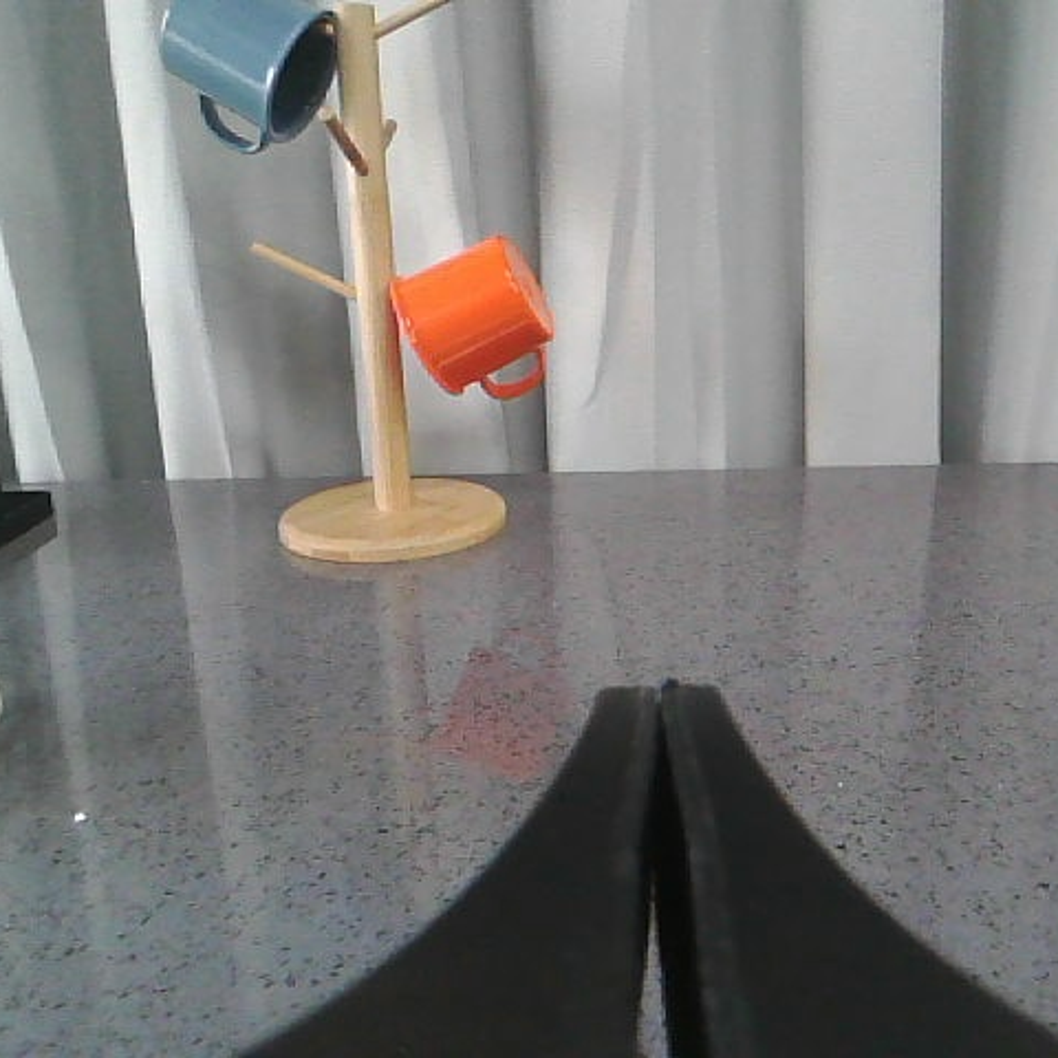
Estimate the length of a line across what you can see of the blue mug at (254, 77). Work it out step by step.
Physical size ~ 8.1 cm
Opposite edges: (175, 77), (333, 77)
Size in pixels = 333 - 175 = 158 px
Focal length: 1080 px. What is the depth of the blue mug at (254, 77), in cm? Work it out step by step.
Distance = focal length * physical size / size in pixels = 1080 * 8.1 / 158 = 55.4 cm
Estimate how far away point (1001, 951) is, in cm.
29.7
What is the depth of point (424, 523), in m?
0.63
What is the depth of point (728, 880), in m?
0.08
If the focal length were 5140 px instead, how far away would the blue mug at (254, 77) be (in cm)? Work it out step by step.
Distance = focal length * physical size / size in pixels = 5140 * 8.1 / 158 = 263.5 cm
